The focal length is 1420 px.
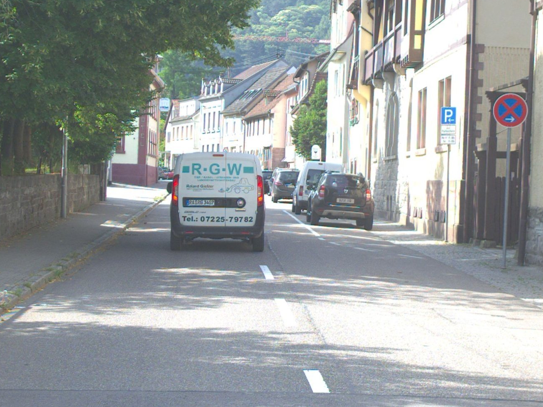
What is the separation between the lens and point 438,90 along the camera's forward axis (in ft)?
133

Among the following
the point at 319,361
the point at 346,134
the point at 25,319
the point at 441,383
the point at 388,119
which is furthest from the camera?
the point at 346,134

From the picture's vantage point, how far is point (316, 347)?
39.4 feet

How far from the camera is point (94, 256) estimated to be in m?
23.1

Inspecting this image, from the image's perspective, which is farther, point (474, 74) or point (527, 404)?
point (474, 74)

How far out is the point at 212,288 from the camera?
17.7 meters

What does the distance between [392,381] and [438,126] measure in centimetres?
2981

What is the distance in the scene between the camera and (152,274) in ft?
64.8

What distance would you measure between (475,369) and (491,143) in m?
22.9

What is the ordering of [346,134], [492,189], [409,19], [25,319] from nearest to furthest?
[25,319] < [492,189] < [409,19] < [346,134]

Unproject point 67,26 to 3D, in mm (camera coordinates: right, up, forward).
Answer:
(-3353, 2886, 23261)

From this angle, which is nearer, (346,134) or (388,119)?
(388,119)

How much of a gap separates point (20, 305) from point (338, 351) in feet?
14.9

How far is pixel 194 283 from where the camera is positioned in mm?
18346

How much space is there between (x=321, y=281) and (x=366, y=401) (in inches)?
395

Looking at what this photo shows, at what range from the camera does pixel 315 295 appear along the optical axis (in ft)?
55.4

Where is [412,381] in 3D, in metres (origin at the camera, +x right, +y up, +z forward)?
(1.01, -1.28, 10.27)

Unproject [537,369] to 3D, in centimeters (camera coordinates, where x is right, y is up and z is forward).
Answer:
(210, -131, 1130)

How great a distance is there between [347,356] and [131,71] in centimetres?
1747

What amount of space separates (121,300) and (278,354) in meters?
4.79

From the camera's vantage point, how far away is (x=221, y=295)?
16631 mm

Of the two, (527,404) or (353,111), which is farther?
(353,111)

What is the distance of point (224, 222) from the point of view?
84.0 feet
